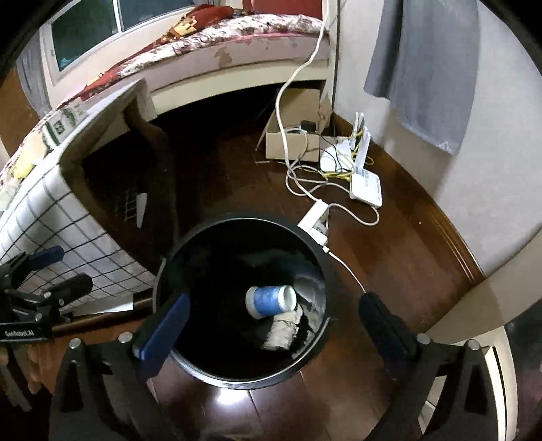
Input: At what distance from the camera does the crumpled white tissue at (283,331) appear (mm)? Roughly is fine. Reply in plain English.
Output: The camera sees the crumpled white tissue at (283,331) at a depth of 402 mm.
Input: how far away is the spot at (425,112) from the spot at (439,279)
Give it in mm. Roughly is fine. Reply in plain English.
Output: In the real scene, the spot at (439,279) and the spot at (425,112) are separated by 453 mm, point to point.
Input: Is the black round trash bin at (190,251) at less than 600 mm from the camera?
Output: yes
Input: Please identify which of the power strip at (313,221) and the spot at (113,293) is nearest the camera. Reply in plain English.
Output: Between the spot at (113,293) and the power strip at (313,221), the nearer to the camera turns out to be the spot at (113,293).
Input: the depth at the spot at (357,78) (mm)? Roughly is fine. Reply in plain English.
Output: The spot at (357,78) lies at roughly 605 mm from the camera.
Input: Checking: how far is the spot at (425,112) from my camera right now (mm)? Roughly is fine. Reply in plain English.
Output: The range from the camera to the spot at (425,112) is 278 mm.
